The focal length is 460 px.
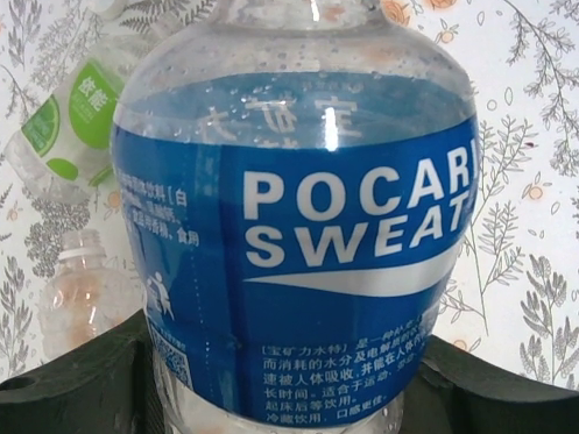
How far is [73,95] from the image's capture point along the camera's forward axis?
31.4 centimetres

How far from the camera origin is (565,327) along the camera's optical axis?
0.911 ft

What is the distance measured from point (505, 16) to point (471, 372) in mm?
297

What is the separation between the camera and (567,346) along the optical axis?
276 mm

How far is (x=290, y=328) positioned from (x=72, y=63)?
0.402 metres

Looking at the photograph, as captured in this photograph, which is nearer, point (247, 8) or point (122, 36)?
point (247, 8)

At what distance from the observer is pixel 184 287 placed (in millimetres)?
65

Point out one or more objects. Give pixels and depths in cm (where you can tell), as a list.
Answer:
- plain clear bottle [79, 296]
- blue label [297, 230]: 5.6 cm
- green-label bottle [72, 119]: 31.2 cm

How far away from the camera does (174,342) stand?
73mm

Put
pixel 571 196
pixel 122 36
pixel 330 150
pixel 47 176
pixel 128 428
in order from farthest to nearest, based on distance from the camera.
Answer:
pixel 122 36 > pixel 47 176 > pixel 571 196 > pixel 128 428 > pixel 330 150

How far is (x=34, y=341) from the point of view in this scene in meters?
0.365

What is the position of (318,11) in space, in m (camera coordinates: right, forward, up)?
(0.004, 0.065, 0.029)

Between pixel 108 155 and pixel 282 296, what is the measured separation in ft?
1.006

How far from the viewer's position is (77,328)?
0.357 meters

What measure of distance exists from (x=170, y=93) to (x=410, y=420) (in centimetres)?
7.2

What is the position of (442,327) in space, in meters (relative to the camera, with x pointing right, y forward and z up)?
(0.098, 0.294, -0.071)

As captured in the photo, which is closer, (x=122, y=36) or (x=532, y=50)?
(x=532, y=50)

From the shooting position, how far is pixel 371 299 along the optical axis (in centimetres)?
6.2
